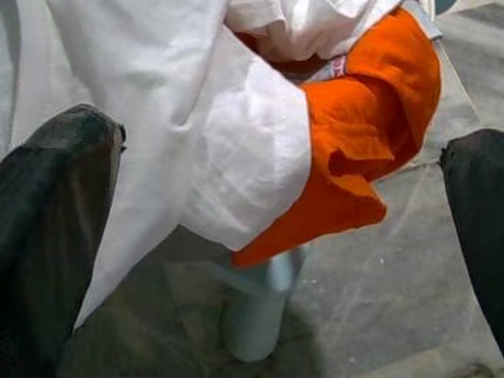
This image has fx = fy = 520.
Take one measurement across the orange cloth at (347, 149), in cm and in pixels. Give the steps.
Physical size ≈ 15.3 cm
Opposite edges: (311, 239), (404, 11)
Size in the image = sqrt((404 - 311)^2 + (239 - 11)^2) = 246 px
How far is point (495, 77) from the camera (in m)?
1.126
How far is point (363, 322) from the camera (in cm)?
80.8
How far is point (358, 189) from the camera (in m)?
0.287
